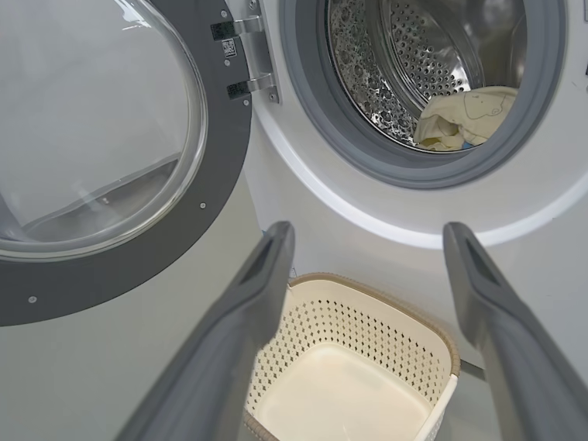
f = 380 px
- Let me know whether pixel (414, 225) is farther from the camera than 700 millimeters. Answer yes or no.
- No
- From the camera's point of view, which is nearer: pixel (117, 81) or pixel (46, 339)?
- Pixel (117, 81)
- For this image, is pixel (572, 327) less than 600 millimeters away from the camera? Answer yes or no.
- Yes
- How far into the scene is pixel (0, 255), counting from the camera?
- 368 millimeters
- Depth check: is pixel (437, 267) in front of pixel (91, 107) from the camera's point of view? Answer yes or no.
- No
